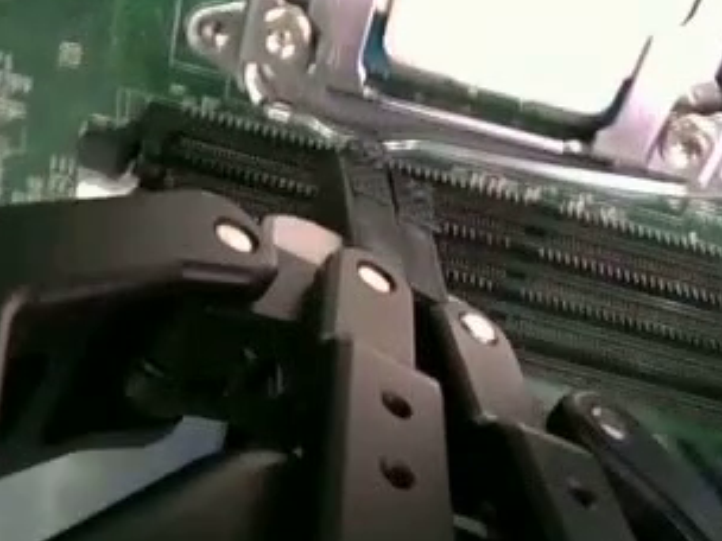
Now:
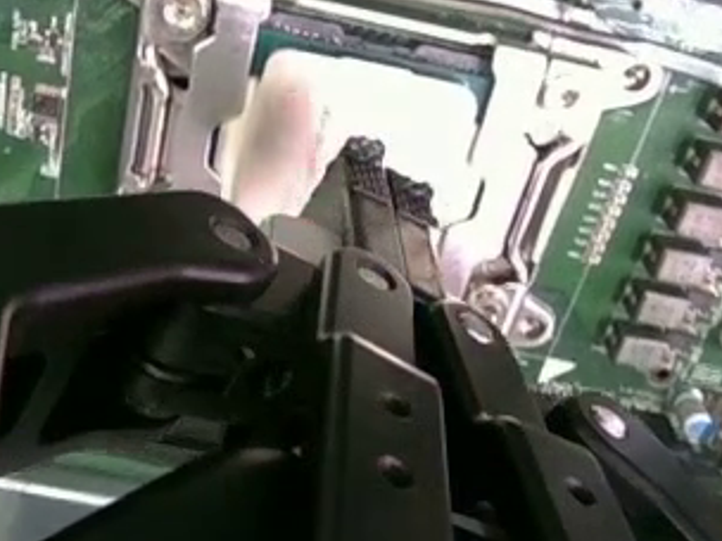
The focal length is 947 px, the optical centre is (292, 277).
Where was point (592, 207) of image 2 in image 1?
out of view
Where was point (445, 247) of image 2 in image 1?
[647, 62]
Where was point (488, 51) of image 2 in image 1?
out of view
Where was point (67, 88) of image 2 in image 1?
out of view
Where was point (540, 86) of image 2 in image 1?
out of view
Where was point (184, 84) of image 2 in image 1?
out of view
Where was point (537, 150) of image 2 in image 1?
out of view
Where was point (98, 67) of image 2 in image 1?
out of view
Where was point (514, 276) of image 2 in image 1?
out of view
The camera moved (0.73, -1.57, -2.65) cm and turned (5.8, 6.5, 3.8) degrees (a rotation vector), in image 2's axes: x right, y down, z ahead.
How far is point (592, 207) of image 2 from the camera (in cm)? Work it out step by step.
In image 1: out of view, so can't triangulate
Depth: about 18.4 cm
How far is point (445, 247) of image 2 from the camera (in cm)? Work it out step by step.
In image 1: (647, 62)
Lens distortion: small
Without the rotation = (647, 62) rotated by (-5.8, -6.5, -3.8) degrees = (513, 148)
Shift in y = 148 - 247 = -99 px
Pixels from centre = 148 - 277 = -129 px
Depth = (focal length * move down - pixels from centre * move ahead) / shift = (947 * (-1.57) - (-129) * (-2.65)) / (-99) = (-1486.79 - 341.85) / (-99) = -1828.64 / (-99) = 18.5 cm
